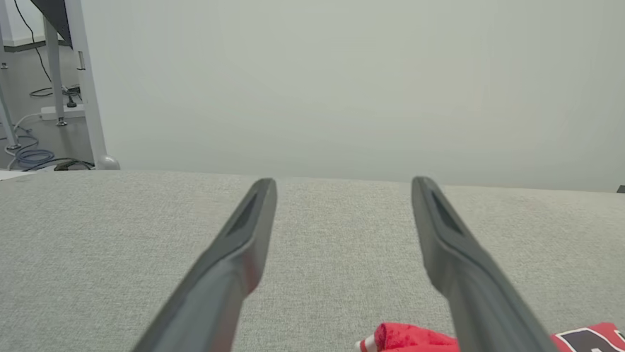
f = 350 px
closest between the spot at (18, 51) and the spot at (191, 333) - the spot at (191, 333)
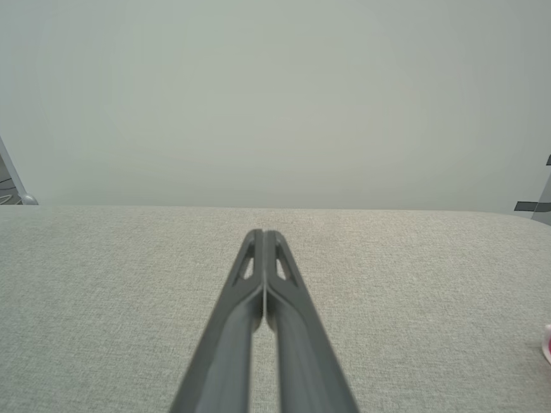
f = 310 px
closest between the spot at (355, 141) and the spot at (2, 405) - the spot at (2, 405)
